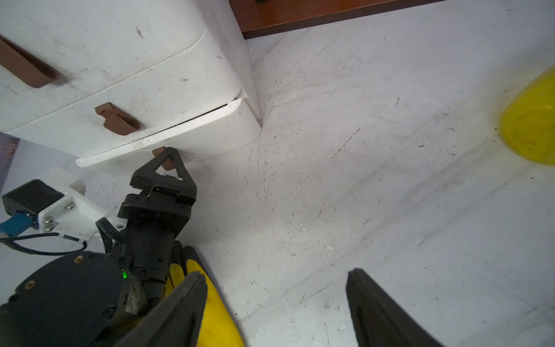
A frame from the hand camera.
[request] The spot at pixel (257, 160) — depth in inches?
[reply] about 11.7 inches
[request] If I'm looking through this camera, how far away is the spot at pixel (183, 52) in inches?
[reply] about 6.8 inches
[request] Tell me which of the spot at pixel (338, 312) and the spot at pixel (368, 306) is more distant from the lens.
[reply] the spot at pixel (338, 312)
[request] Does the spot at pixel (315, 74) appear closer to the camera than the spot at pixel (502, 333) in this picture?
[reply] no
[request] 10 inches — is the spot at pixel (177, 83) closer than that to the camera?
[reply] yes
